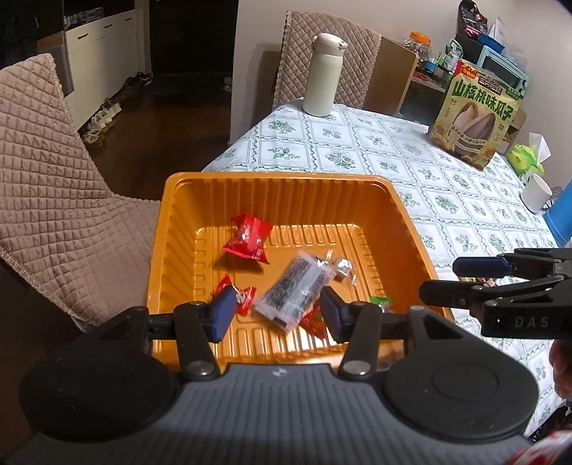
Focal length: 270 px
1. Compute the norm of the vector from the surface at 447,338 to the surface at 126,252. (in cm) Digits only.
73.5
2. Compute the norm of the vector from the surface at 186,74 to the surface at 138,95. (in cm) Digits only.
66.9
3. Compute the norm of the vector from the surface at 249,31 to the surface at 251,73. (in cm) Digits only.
24.4
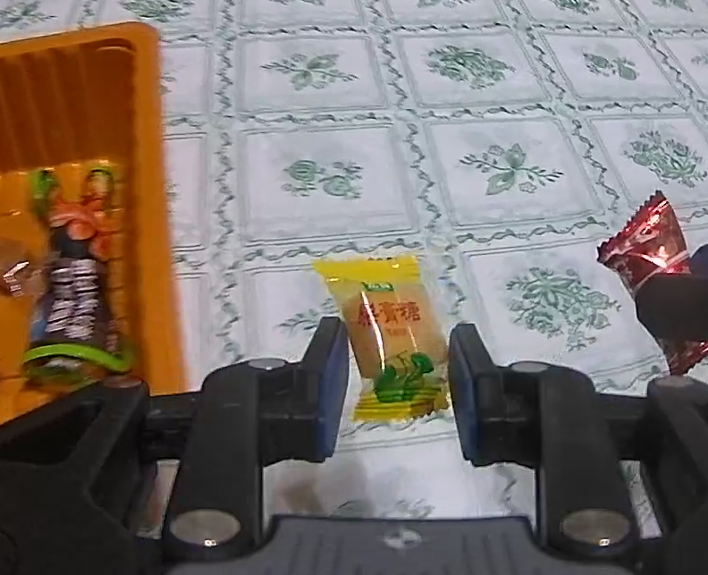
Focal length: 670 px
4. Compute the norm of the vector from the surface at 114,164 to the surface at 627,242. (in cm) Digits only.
25.5
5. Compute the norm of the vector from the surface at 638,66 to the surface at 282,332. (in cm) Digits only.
30.5
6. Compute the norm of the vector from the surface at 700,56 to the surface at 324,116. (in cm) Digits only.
28.7
